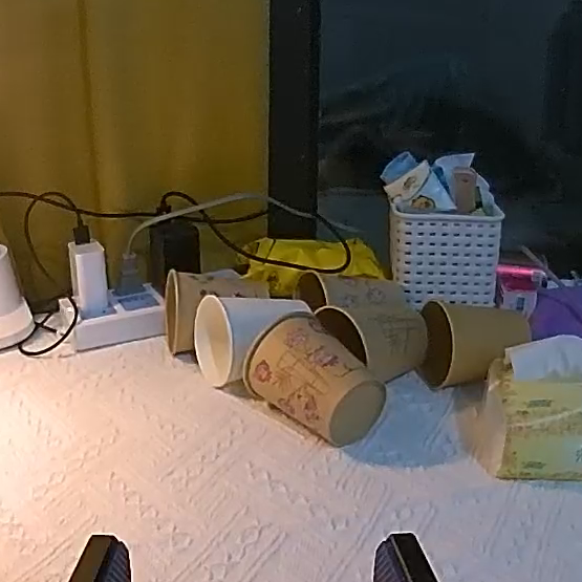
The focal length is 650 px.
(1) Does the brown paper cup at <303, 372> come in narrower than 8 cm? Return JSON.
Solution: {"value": true}
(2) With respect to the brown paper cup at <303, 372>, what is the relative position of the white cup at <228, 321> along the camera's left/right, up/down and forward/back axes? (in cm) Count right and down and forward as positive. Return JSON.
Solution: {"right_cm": -5.2, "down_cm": -3.9, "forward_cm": 4.7}
